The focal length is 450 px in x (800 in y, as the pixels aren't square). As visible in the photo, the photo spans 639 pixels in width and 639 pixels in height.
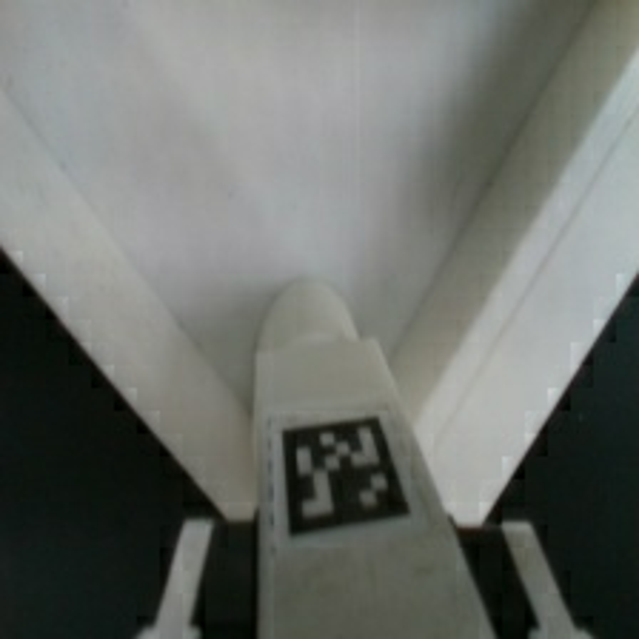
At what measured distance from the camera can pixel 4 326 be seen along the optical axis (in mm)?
133

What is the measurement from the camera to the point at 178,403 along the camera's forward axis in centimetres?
11.6

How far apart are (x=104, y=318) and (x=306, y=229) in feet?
0.184

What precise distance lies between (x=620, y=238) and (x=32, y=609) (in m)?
0.190

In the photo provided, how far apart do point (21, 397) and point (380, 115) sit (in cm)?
11.9

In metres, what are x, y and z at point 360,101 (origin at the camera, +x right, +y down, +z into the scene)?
(0.010, -0.034, 0.128)

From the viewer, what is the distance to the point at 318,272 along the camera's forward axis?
0.449ft

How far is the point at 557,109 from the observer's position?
0.123m

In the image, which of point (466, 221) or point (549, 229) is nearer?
point (549, 229)

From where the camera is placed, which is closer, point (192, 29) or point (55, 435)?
point (192, 29)

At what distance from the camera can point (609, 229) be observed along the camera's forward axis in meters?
0.114

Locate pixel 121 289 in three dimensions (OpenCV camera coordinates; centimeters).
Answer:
(-5.4, -0.4, 12.1)

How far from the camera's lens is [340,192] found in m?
0.133

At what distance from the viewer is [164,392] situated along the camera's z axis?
0.374ft

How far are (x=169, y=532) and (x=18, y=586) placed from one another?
0.052m

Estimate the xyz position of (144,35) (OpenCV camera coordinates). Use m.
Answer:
(-0.048, -0.042, 0.120)

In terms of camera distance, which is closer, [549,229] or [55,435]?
[549,229]

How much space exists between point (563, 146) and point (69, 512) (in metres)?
0.159

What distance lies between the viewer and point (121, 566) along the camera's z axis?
0.501 feet

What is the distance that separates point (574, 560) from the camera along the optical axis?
0.169 metres

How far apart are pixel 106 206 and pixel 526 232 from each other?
0.113 meters
